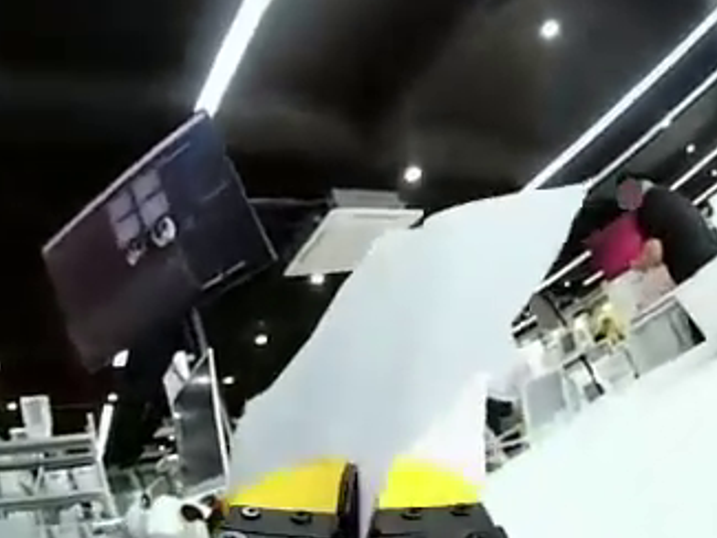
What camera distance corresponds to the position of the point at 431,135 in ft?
11.376

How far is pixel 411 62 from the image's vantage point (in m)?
2.791

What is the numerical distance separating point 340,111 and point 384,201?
2.974 ft

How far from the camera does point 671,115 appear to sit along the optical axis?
4185 mm

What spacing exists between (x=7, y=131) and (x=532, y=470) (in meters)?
2.889

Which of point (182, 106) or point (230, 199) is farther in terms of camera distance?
point (182, 106)

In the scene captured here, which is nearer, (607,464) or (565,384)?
(607,464)

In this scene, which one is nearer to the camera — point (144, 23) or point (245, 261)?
point (245, 261)

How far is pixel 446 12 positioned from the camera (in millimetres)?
2502

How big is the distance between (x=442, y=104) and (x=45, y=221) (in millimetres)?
2992

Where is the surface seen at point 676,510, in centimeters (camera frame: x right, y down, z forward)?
(20.1, 15.6, 21.4)

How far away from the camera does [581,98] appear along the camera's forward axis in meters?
3.595

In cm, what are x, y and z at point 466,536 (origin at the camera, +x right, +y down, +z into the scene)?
(2.1, 5.3, 8.0)

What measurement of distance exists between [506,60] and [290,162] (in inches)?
68.48

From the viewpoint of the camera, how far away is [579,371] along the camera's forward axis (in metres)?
3.380

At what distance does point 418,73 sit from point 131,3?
6.121 feet

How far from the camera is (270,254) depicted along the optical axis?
2.732ft

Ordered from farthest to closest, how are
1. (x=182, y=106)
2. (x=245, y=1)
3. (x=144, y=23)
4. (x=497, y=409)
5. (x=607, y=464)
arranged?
(x=497, y=409)
(x=182, y=106)
(x=144, y=23)
(x=245, y=1)
(x=607, y=464)

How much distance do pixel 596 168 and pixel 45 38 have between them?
5308 mm

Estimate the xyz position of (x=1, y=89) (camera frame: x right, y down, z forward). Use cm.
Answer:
(-191.5, -93.9, 180.2)

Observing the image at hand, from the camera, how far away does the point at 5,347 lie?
3.628 m

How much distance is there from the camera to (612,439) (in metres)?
0.536

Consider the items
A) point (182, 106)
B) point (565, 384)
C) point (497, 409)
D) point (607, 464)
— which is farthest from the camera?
point (497, 409)
